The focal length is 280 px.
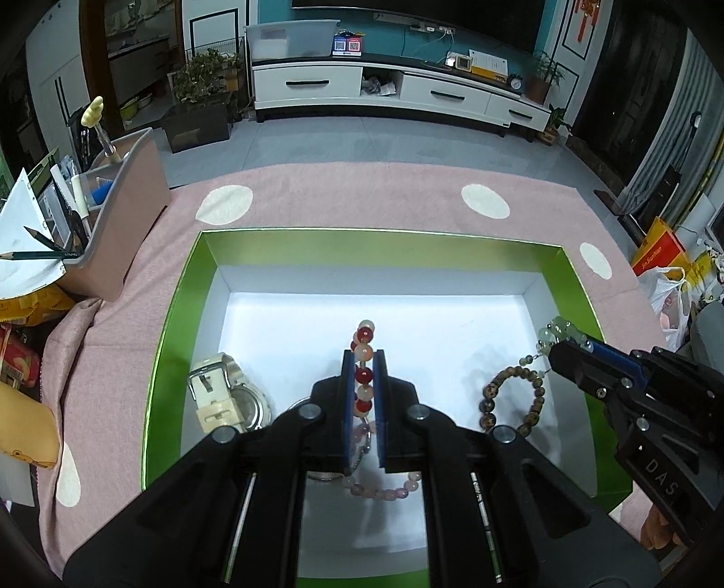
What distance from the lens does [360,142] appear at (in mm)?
1264

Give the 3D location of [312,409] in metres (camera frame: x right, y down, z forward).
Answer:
(-0.015, 0.038, 0.080)

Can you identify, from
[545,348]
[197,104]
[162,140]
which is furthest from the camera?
[162,140]

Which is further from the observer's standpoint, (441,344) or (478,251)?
(441,344)

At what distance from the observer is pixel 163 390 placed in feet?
0.354

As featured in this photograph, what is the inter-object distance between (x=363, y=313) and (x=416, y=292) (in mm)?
47

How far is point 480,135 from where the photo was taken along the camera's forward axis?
1.562m

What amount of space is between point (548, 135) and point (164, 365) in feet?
8.634

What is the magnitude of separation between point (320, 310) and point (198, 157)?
1389 millimetres

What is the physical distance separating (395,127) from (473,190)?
134.8 centimetres

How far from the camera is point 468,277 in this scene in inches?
8.32

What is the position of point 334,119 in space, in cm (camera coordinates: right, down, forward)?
(-16.2, -98.2, 142.2)

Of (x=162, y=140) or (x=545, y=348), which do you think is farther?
(x=162, y=140)

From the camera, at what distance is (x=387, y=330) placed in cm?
21.0

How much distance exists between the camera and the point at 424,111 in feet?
4.801

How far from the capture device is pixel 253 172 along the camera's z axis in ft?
1.002

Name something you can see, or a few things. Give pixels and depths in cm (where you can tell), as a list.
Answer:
- pink bead bracelet (385, 494)
- brown bead bracelet (514, 400)
- white watch (222, 398): 11.5 cm
- red bead bracelet (364, 351)
- pink organizer bin (118, 217)
- green box (181, 290): 13.5 cm

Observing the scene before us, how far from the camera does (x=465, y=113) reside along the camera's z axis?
1.456 meters
